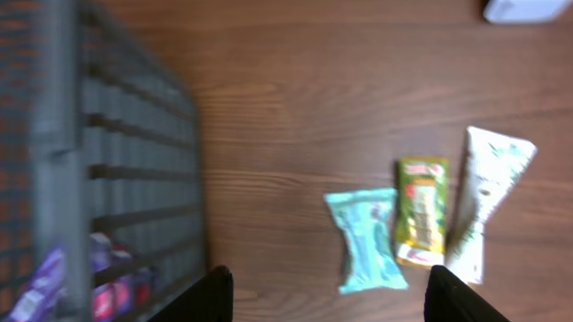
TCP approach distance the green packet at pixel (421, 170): 28.1 centimeters
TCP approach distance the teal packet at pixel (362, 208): 28.3 centimeters
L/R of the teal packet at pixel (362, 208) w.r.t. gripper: right
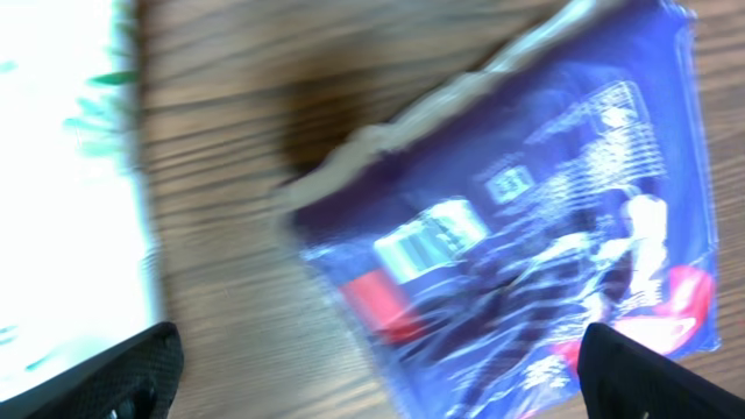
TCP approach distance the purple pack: 2.3 centimeters
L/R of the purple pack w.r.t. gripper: right
